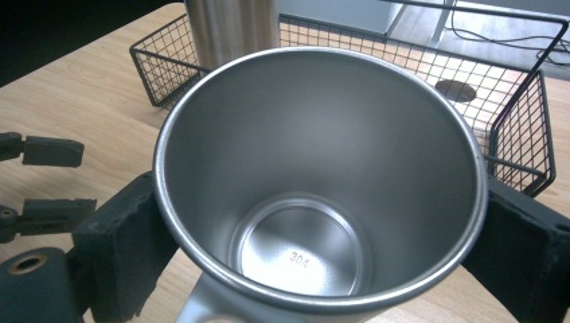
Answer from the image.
est. distance point <163, 51> to the steel cup at <316, 187>:
432mm.
viewer distance to the steel cup at <316, 187>:
130mm.
line length point <327, 124> to point <354, 94>:
15mm.
farther item, point <105, 148> vs point <327, 124>:
Point <105, 148>.
point <354, 94> z distance from camera:
100mm.
